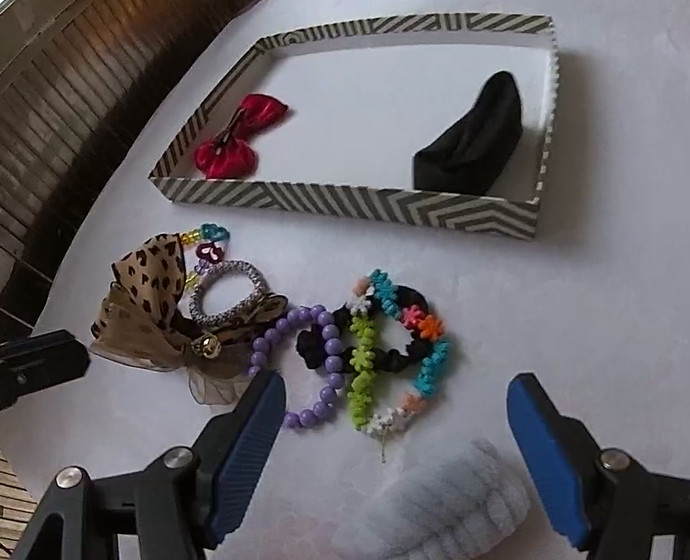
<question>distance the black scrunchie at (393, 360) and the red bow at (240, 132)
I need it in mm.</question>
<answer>265</answer>
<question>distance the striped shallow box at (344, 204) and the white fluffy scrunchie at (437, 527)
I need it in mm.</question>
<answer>193</answer>
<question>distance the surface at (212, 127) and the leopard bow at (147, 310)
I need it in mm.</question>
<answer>251</answer>
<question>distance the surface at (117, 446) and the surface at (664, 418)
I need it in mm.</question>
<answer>356</answer>
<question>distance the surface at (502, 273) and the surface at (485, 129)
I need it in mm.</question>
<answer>85</answer>
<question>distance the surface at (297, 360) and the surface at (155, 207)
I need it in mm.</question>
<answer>243</answer>
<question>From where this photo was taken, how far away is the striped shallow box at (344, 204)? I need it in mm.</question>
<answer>255</answer>
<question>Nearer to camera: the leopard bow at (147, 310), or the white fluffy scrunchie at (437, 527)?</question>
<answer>white fluffy scrunchie</answer>
